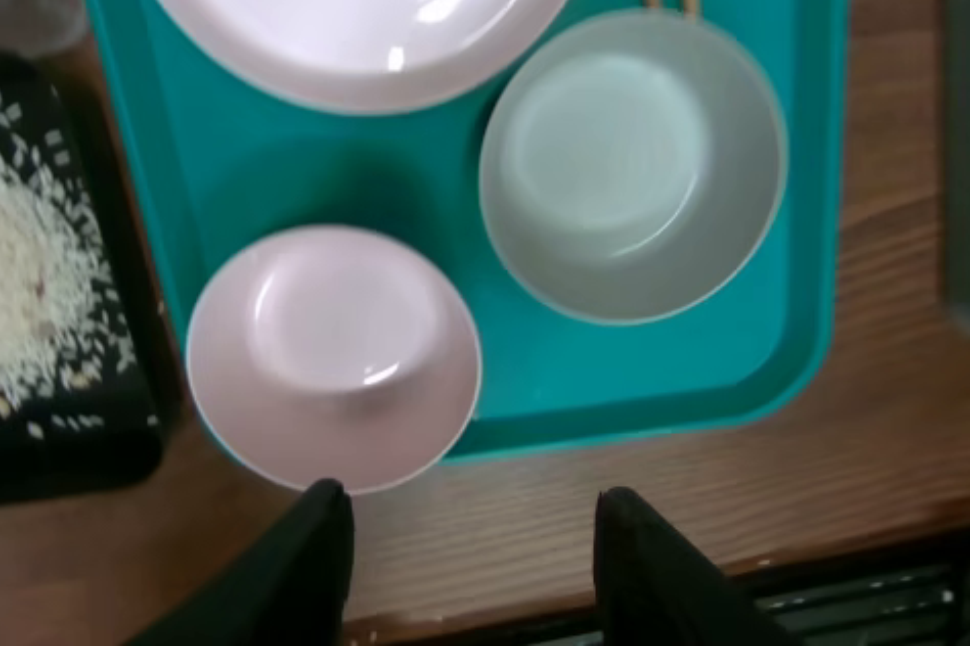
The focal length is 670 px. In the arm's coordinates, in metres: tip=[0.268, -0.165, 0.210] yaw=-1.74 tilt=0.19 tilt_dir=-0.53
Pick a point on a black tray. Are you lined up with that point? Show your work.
Black tray: pixel (9, 469)
Spot straight below the gripper: (442, 223)
Offset right in the picture ≈ -0.213 m
Offset up in the picture ≈ -0.122 m
Picture right, in the arm's axes = (cos(yaw), sin(yaw)) = (cos(-1.74), sin(-1.74)) = (-0.168, -0.986)
Picture up, in the arm's axes = (-sin(yaw), cos(yaw)) = (0.986, -0.168)
Move = offset right · picture right + offset up · picture up = -0.213 · (-0.168, -0.986) + (-0.122) · (0.986, -0.168) = (-0.085, 0.231) m
Goal = tip + move = (0.268, -0.165) + (-0.085, 0.231) = (0.183, 0.066) m
Distance to move = √((-0.085)² + 0.231²) = 0.246 m
Lined up (within 0.02 m)? 0.246 ≥ 0.02, so no
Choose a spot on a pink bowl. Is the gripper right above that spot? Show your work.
Pink bowl: pixel (336, 360)
Spot straight below the gripper: (442, 223)
Offset right in the picture ≈ -0.051 m
Offset up in the picture ≈ -0.066 m
Picture right, in the arm's axes = (cos(yaw), sin(yaw)) = (cos(-1.74), sin(-1.74)) = (-0.168, -0.986)
Picture up, in the arm's axes = (-sin(yaw), cos(yaw)) = (0.986, -0.168)
Move = offset right · picture right + offset up · picture up = -0.051 · (-0.168, -0.986) + (-0.066) · (0.986, -0.168) = (-0.057, 0.061) m
Goal = tip + move = (0.268, -0.165) + (-0.057, 0.061) = (0.211, -0.104) m
Distance to move = √((-0.057)² + 0.061²) = 0.083 m
Lined up (within 0.02 m)? 0.083 ≥ 0.02, so no
